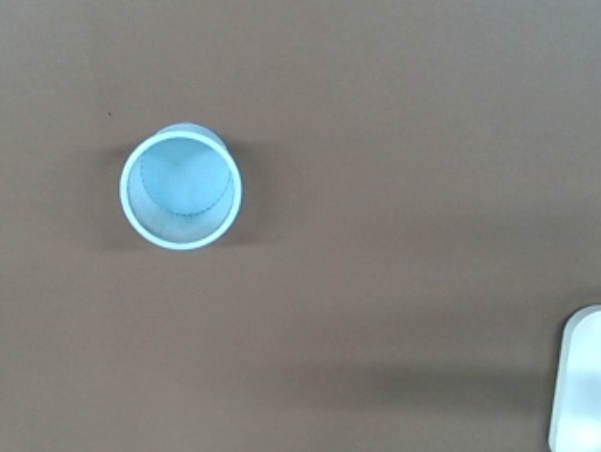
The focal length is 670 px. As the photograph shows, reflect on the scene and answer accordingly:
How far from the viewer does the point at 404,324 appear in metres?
0.645

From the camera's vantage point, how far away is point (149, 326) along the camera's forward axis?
24.24 inches

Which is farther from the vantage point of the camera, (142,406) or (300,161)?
(142,406)

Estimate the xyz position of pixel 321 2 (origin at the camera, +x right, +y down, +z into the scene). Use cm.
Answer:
(1.5, -18.3, 56.6)

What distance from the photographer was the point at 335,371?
2.128ft

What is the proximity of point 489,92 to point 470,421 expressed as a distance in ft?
1.042

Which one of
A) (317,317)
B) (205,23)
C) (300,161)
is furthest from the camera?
(317,317)

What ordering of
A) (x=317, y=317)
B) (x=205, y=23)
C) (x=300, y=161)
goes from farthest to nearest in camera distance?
(x=317, y=317) → (x=300, y=161) → (x=205, y=23)

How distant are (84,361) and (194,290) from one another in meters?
0.129

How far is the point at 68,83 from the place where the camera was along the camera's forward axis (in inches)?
21.85

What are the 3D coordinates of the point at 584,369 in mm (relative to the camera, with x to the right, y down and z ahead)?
(267, 138, 666)

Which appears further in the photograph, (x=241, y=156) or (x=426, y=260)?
(x=426, y=260)

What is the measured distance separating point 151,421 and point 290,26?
390 millimetres

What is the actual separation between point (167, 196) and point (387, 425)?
314 mm

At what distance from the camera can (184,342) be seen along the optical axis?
24.56 inches

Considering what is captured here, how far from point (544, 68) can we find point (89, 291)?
0.444 meters

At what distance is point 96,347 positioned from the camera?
61.4cm

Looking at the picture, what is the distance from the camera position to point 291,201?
0.603 m

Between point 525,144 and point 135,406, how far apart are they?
1.418 feet

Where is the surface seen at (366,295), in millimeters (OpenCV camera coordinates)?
(59, 65, 633)

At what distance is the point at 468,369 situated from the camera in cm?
66.5

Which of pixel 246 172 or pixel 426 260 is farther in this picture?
pixel 426 260

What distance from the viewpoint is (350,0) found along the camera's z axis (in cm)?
56.9
